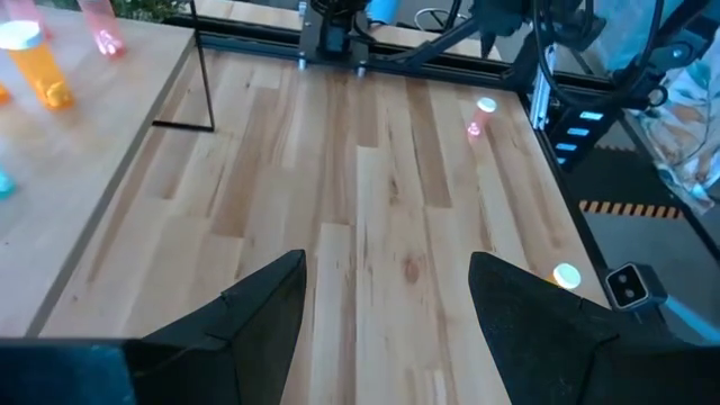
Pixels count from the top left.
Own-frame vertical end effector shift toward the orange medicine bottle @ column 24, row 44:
Up
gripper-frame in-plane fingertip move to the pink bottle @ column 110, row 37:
25 cm to the left / 9 cm up
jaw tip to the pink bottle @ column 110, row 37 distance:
39 cm
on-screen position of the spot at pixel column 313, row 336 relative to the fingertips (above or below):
Below
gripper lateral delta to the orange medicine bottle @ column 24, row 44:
25 cm to the left
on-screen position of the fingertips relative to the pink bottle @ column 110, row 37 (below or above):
Below
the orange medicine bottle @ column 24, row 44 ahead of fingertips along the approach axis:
18 cm
